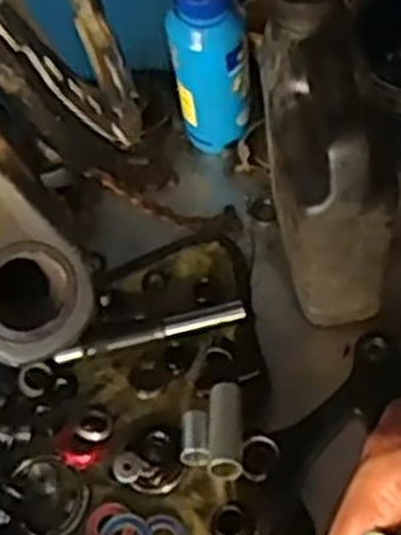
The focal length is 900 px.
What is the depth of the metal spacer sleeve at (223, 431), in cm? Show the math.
Opposite edges: (225, 382), (225, 480)
Physical span ≈ 5.8 cm
Span in the image = 480 − 382 = 98 px
Depth = focal length × physical span / span in the image = 900 × 5.8 / 98 = 53.3 cm
